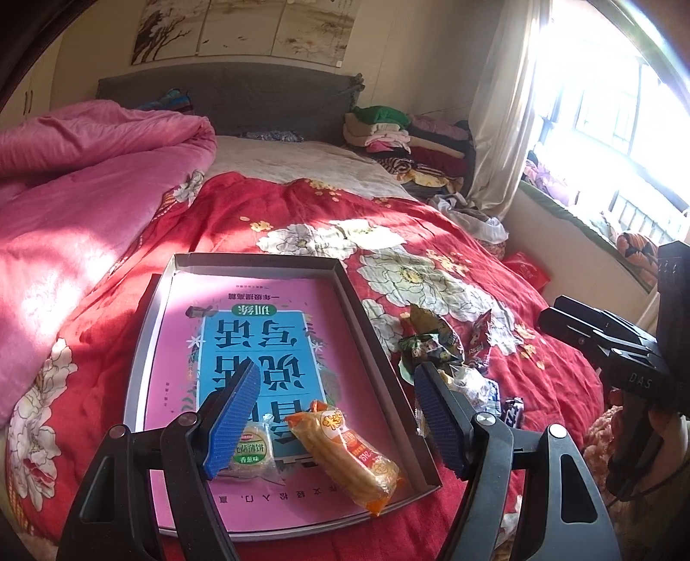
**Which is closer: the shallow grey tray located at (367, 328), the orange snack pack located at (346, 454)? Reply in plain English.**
The orange snack pack is closer to the camera.

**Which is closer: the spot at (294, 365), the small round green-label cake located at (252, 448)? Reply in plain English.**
The small round green-label cake located at (252, 448) is closer to the camera.

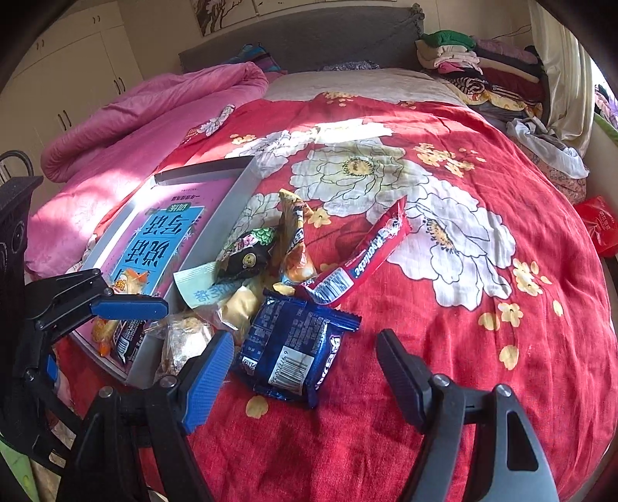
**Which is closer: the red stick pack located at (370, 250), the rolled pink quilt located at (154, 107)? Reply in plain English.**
The red stick pack is closer to the camera.

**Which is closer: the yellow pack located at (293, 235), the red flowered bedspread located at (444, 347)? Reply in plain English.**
The red flowered bedspread is closer to the camera.

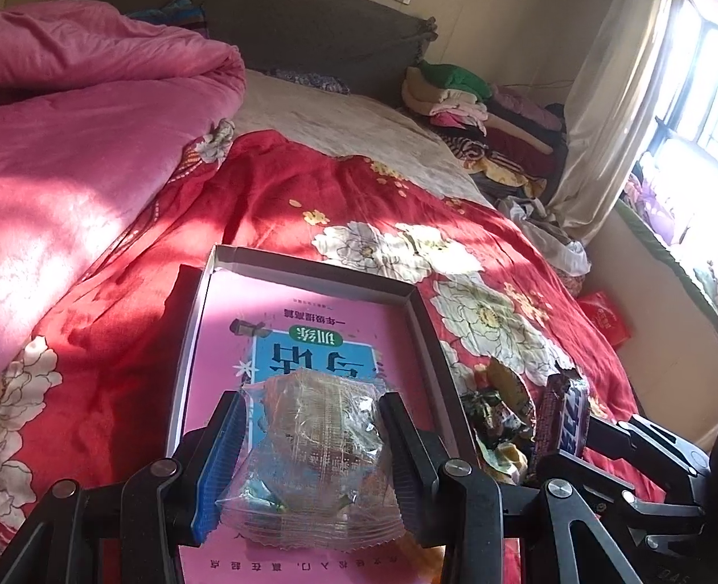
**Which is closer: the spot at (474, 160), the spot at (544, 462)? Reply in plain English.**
The spot at (544, 462) is closer to the camera.

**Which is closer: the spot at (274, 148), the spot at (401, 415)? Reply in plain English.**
The spot at (401, 415) is closer to the camera.

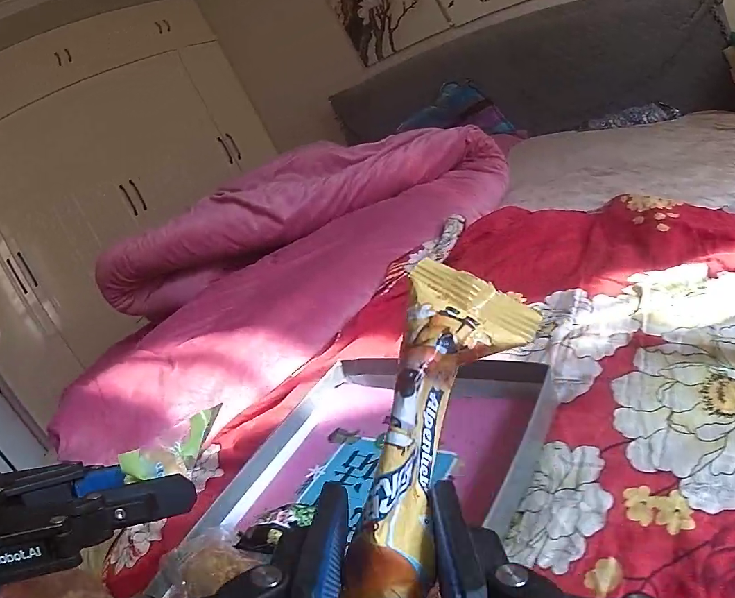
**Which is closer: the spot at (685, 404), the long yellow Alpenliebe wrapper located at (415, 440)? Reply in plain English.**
The long yellow Alpenliebe wrapper located at (415, 440) is closer to the camera.

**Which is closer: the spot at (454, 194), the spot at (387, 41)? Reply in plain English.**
The spot at (454, 194) is closer to the camera.

